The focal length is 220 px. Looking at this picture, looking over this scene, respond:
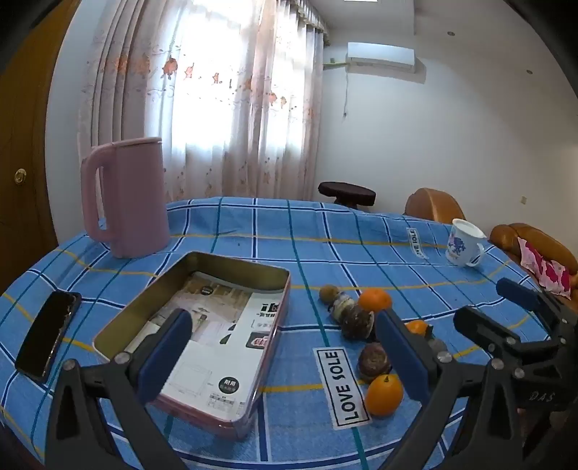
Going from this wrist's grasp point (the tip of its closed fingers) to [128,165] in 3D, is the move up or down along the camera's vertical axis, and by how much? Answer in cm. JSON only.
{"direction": "up", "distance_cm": 17.1}

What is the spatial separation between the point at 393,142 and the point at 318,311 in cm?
254.2

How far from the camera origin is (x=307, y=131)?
7.000 ft

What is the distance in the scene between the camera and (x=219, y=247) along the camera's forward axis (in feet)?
1.338

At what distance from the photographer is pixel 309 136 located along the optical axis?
7.167 feet

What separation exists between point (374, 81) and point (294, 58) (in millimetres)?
1032

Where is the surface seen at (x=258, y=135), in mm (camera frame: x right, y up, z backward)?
(-178, 830, -1479)

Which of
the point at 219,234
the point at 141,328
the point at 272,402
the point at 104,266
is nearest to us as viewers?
the point at 272,402

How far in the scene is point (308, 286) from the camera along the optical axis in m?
0.324

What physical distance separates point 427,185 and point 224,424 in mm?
2736

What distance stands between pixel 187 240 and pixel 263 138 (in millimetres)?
1401

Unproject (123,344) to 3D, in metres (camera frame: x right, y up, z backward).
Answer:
(-0.168, -0.103, -0.173)

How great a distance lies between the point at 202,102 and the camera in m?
0.998

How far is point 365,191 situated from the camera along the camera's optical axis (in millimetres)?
2111

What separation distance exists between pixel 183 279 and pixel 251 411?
213 mm

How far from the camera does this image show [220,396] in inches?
6.22

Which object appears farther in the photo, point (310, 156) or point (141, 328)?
point (310, 156)

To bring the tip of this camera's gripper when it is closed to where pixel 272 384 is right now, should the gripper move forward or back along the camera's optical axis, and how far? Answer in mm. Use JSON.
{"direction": "forward", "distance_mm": 47}

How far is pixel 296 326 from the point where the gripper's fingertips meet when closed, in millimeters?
134

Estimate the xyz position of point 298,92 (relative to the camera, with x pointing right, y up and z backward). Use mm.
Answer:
(158, 1531, -1791)

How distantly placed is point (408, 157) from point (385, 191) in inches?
19.89

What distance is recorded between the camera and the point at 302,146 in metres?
2.109

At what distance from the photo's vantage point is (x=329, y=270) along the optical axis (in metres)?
0.367

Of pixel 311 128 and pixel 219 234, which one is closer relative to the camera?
pixel 219 234

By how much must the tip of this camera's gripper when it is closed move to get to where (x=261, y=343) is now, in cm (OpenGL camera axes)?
(-2.3, -6.8, -9.0)

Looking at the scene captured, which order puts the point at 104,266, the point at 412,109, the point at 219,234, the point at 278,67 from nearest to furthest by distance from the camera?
the point at 104,266 < the point at 219,234 < the point at 278,67 < the point at 412,109

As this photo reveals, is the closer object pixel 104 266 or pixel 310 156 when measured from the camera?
pixel 104 266
